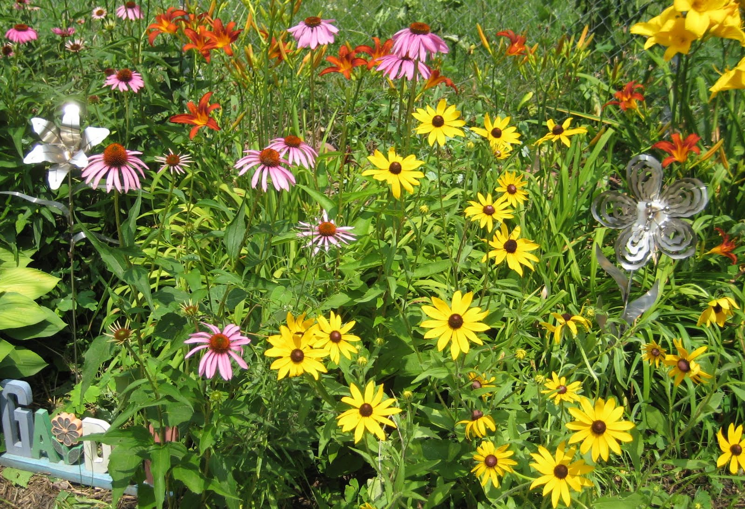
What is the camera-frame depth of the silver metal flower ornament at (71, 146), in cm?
175.8
